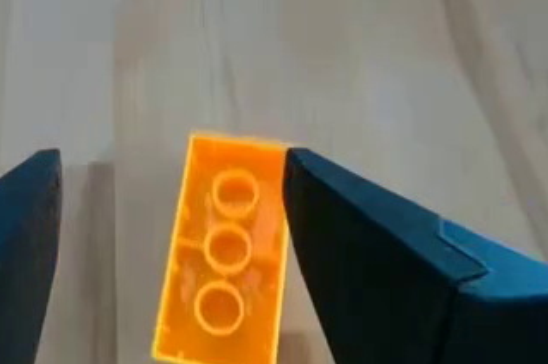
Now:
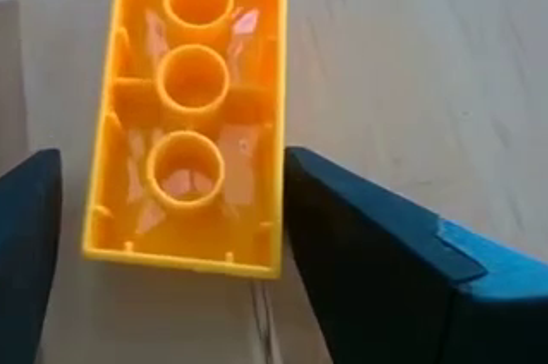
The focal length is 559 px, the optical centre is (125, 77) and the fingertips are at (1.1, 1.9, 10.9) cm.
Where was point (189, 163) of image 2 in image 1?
[221, 304]
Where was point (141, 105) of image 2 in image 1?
[194, 260]
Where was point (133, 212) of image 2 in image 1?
[184, 331]
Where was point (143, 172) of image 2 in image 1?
[192, 306]
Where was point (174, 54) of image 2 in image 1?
[216, 229]
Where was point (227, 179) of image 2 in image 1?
[245, 318]
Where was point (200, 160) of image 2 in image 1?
[228, 303]
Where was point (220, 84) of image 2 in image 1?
[245, 253]
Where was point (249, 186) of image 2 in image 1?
[258, 324]
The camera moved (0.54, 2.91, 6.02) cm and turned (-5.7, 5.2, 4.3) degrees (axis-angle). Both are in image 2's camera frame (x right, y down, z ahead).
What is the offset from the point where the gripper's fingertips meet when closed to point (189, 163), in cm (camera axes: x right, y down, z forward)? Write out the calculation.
Match in image 1: (221, 304)
Lens distortion: small
With the camera's turn undone = (221, 304) rotated by (5.7, -5.2, -4.3) degrees = (181, 234)
Shift in y = 234 - 163 = 71 px
Pixels from centre = 234 - 77 = 157 px
Depth = (focal length * move down - pixels from centre * move ahead) / shift = (559 * 2.91 - 157 * 6.02) / 71 = (1626.69 - 945.14) / 71 = 681.55 / 71 = 9.6 cm
Right of the camera = (x - centre x) * depth / focal length = (189 - 125) * 9.6 / 559 = 1.1 cm
Down from the camera = (y - centre y) * depth / focal length = (163 - 77) * 9.6 / 559 = 1.5 cm
Offset = (right, down, depth) - fingertips = (1.1, 1.5, 9.6) - (1.1, 1.9, 10.9) = (0.0, -0.4, -1.3) cm
Is that point where the fingertips would close? yes
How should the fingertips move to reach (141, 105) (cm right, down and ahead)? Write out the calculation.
Match in image 1: (194, 260)
Lens distortion: small
With the camera's turn undone = (194, 260) rotated by (5.7, -5.2, -4.3) degrees = (153, 195)
Shift in y = 195 - 105 = 90 px
Pixels from centre = 195 - 77 = 118 px
Depth = (focal length * move down - pixels from centre * move ahead) / shift = (559 * 2.91 - 118 * 6.02) / 90 = (1626.69 - 710.36) / 90 = 916.33 / 90 = 10.2 cm
Right of the camera = (x - centre x) * depth / focal length = (141 - 125) * 10.2 / 559 = 0.3 cm
Down from the camera = (y - centre y) * depth / focal length = (105 - 77) * 10.2 / 559 = 0.5 cm
Offset = (right, down, depth) - fingertips = (0.3, 0.5, 10.2) - (1.1, 1.9, 10.9) = (-0.8, -1.4, -0.7) cm
Is that point where the fingertips would close? maybe
